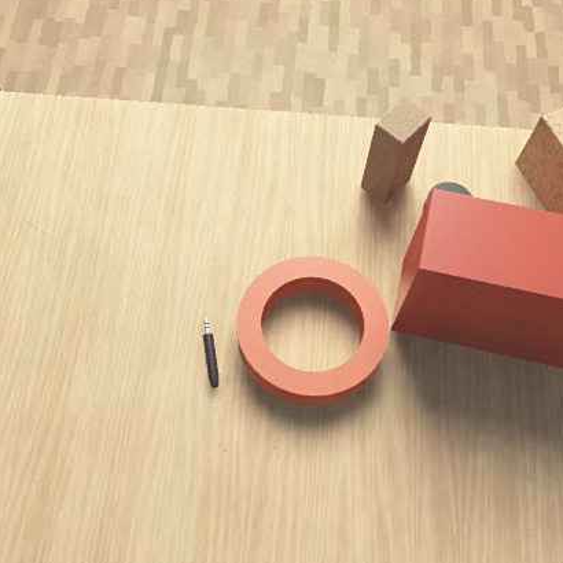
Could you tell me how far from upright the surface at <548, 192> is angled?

0 deg

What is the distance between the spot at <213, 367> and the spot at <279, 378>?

5.2 cm

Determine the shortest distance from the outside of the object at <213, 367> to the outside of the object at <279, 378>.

1.7 cm

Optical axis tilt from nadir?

27 deg

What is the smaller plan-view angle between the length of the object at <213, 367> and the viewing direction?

14 deg

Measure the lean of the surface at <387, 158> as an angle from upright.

0 deg

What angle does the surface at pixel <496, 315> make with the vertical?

0 deg

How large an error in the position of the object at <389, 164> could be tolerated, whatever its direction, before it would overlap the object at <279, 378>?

7.8 cm

